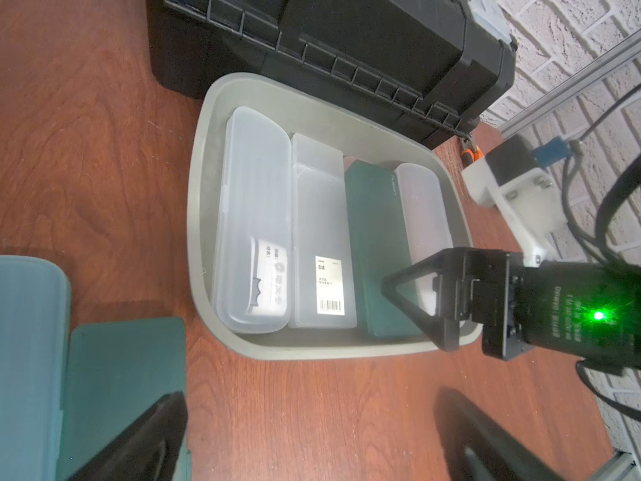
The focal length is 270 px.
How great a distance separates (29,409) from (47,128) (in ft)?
0.668

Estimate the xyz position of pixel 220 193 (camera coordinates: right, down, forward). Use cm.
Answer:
(-9.3, -4.0, 24.8)

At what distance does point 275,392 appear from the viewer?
0.801ft

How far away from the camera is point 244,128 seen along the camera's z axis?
0.279 metres

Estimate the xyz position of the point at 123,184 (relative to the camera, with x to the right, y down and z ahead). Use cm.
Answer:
(-17.7, -4.7, 23.8)

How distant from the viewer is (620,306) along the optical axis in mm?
163

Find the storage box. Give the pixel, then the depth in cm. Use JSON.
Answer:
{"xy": [309, 349], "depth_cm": 20.6}

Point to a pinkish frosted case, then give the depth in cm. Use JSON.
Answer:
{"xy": [421, 209], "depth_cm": 36.1}

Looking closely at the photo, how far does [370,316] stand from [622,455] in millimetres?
664

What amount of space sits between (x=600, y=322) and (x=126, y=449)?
24.2cm

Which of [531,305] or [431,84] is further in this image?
[431,84]

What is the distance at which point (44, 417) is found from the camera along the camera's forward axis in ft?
0.519

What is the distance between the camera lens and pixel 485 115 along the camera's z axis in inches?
28.75

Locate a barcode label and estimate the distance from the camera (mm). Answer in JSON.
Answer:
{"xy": [329, 286], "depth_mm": 277}

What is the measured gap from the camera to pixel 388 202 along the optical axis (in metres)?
0.334

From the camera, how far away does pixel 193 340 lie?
224mm

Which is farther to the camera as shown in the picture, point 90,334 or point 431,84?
point 431,84

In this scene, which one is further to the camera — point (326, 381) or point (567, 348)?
point (326, 381)

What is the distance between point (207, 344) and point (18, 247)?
0.151 metres

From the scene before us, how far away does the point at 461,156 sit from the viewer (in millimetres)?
580
